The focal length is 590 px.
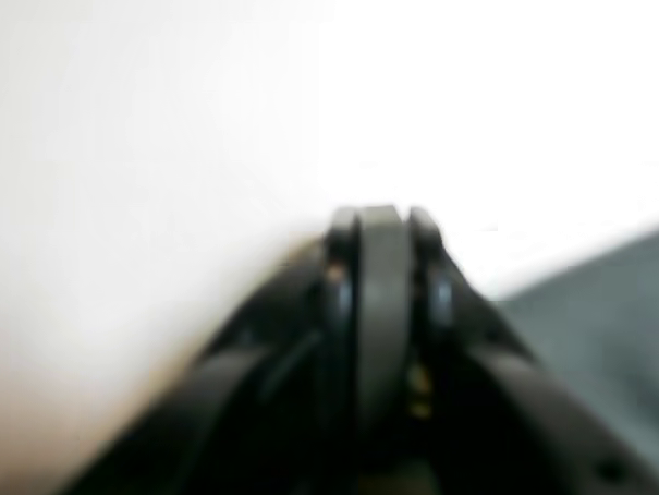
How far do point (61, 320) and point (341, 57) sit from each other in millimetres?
86

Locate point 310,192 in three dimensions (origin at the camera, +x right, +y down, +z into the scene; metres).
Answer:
(-0.004, -0.012, 0.132)

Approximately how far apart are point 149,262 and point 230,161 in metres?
0.03

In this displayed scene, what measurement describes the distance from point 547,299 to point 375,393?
4.6cm

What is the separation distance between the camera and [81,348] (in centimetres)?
13.4

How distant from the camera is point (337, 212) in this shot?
0.12 meters

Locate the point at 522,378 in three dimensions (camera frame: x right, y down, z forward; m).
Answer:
(0.025, 0.017, 0.075)

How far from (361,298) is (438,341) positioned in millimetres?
15

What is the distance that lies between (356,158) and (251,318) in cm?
5.5

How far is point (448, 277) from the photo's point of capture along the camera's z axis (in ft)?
0.31

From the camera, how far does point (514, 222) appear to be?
0.12m

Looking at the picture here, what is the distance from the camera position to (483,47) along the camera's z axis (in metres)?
0.13

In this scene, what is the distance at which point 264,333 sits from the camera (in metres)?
0.09

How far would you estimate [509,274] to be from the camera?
0.405 feet

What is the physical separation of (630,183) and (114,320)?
0.12 metres

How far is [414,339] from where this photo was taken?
9.8cm

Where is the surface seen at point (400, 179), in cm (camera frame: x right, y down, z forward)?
(1.6, -1.5, 13.0)

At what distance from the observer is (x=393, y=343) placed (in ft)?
0.32
